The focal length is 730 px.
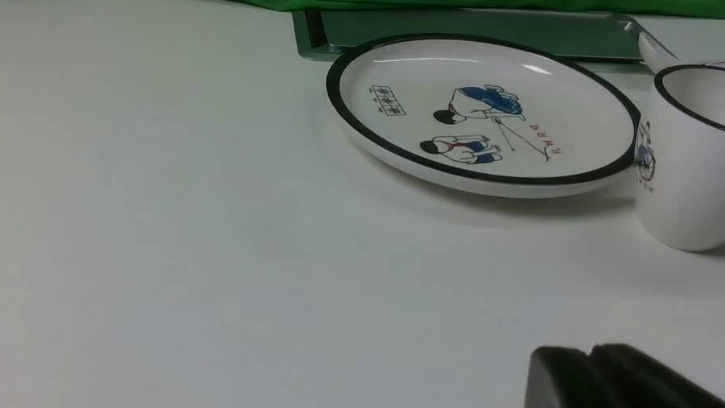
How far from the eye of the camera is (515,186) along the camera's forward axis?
0.37m

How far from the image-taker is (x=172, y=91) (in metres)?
0.46

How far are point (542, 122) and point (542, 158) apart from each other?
4.3 cm

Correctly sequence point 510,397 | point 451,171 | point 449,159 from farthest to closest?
point 449,159
point 451,171
point 510,397

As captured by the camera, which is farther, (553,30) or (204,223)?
(553,30)

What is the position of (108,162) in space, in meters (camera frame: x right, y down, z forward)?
(-0.137, -0.022, 0.384)

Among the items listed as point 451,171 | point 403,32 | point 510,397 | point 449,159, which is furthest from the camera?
point 403,32

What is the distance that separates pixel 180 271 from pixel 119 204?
0.06 meters

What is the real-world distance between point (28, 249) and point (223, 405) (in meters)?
0.12

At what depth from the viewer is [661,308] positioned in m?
0.35

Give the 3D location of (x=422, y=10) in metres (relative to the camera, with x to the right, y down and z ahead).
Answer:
(0.049, -0.159, 0.608)

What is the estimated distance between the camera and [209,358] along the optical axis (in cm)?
28.4

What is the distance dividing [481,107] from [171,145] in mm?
196

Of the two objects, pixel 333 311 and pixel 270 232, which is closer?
pixel 333 311

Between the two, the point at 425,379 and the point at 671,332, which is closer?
the point at 425,379

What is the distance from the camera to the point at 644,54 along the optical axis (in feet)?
1.79

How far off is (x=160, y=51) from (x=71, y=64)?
0.06m

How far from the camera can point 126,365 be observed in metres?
0.28

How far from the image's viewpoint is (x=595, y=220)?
0.40 metres

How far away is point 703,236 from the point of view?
37.2 cm

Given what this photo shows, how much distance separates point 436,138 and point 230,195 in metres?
0.13

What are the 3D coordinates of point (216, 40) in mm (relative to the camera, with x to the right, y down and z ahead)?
(-107, -120, 528)

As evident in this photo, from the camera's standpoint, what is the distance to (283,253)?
1.124 feet
